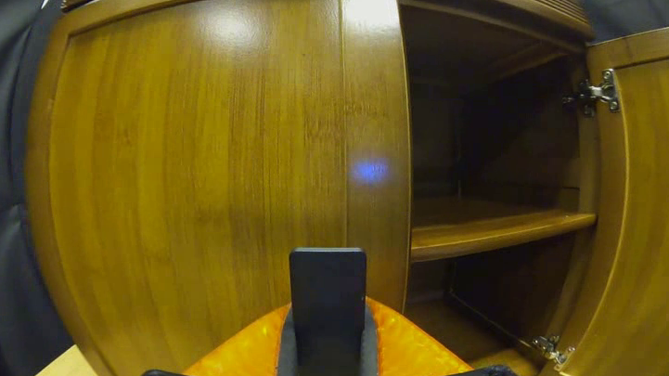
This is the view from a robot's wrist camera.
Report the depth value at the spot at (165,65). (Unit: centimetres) 15.3 centimetres
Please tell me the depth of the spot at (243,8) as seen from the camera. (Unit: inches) 5.6 inches
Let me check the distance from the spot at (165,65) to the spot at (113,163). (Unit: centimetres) 8.3 centimetres
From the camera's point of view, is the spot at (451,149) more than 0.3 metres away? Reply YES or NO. YES
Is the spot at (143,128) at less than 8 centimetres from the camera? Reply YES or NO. NO
